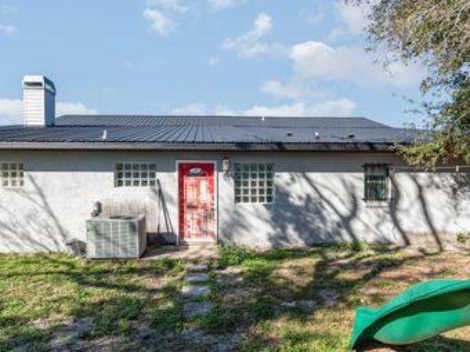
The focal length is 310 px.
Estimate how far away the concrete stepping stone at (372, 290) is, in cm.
474.2
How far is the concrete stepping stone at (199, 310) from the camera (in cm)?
419.5
